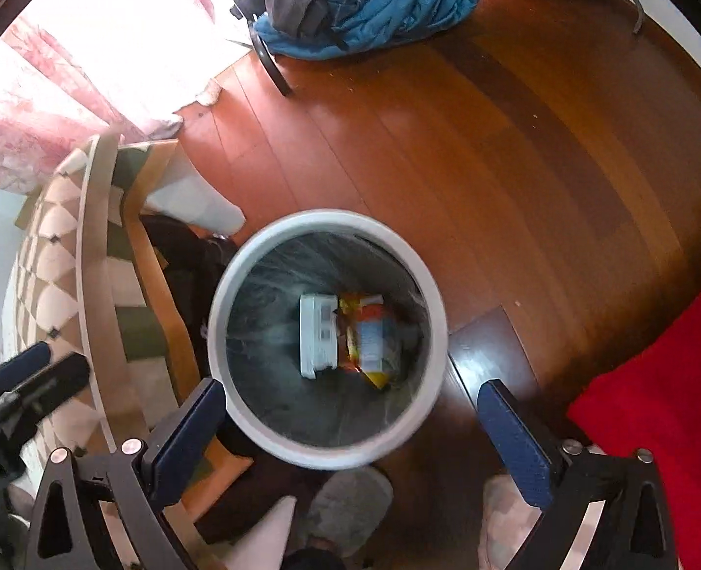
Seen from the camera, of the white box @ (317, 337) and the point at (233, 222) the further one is the point at (233, 222).
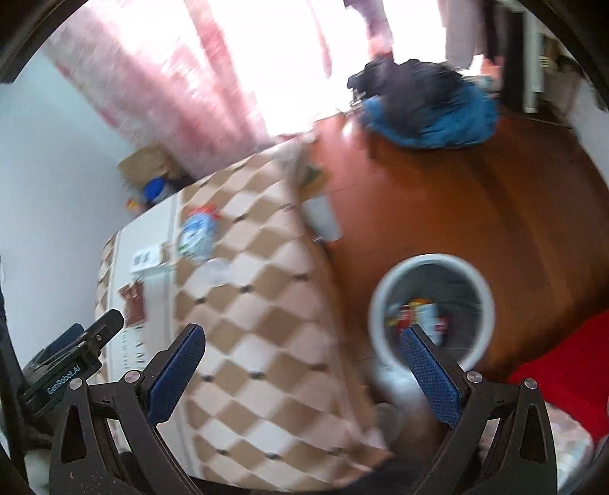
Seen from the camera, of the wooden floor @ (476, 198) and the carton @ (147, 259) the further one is the wooden floor.
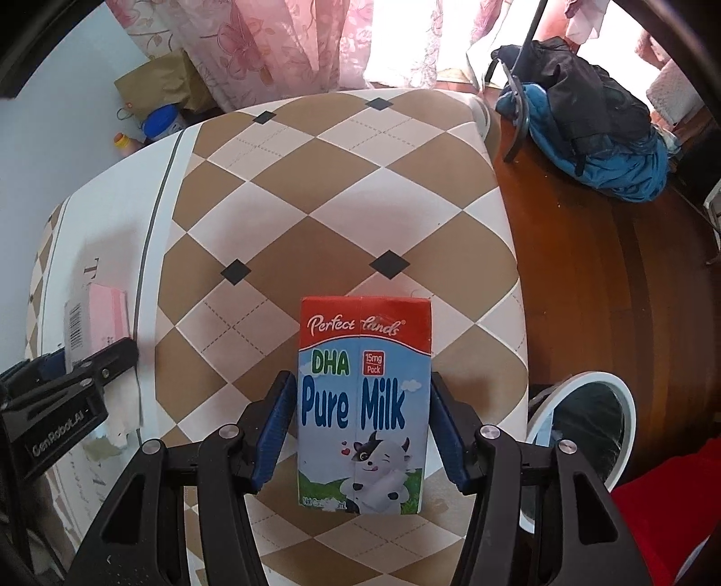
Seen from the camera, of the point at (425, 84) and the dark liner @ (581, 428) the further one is the point at (425, 84).
